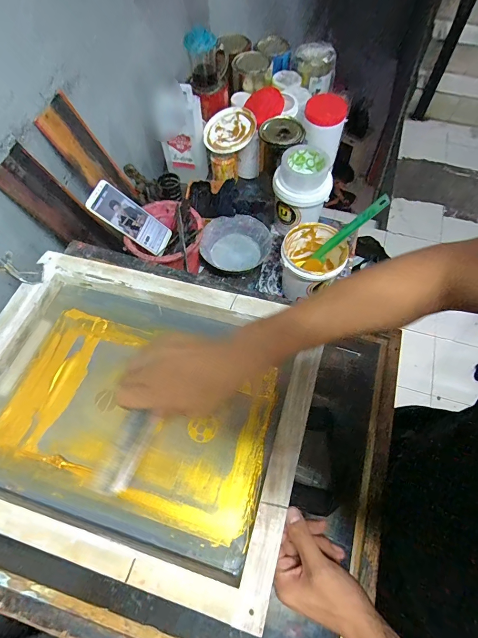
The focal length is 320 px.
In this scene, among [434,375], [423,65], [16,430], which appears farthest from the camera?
[423,65]

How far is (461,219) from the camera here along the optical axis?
1.84 m

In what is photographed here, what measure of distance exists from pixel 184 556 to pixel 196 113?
33.78 inches

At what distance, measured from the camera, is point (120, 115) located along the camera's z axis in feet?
2.60

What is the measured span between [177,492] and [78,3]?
34.82 inches

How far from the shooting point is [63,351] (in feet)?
1.59

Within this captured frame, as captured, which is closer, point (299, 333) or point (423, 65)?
point (299, 333)

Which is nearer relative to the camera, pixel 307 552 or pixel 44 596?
pixel 307 552

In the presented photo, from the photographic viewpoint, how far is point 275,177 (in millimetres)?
733

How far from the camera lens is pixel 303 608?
29.3cm

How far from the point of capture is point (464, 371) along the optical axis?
4.569 feet

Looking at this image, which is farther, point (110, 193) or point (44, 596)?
point (110, 193)

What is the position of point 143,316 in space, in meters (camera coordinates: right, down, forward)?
(-0.148, -0.002, 0.510)

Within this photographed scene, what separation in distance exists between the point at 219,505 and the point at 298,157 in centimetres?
68.8

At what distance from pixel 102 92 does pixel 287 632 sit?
3.325 feet

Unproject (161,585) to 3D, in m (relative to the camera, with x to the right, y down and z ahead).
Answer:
(-0.076, 0.264, 0.299)

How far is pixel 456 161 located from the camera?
2076 mm

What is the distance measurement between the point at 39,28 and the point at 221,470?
790mm

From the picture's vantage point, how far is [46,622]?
0.34 m

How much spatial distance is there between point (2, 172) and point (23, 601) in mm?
603

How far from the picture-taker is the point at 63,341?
49.3cm

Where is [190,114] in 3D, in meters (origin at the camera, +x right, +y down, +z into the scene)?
(-0.107, -0.457, 0.776)

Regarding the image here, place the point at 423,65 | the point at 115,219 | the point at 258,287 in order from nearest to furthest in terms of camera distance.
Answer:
the point at 115,219
the point at 258,287
the point at 423,65
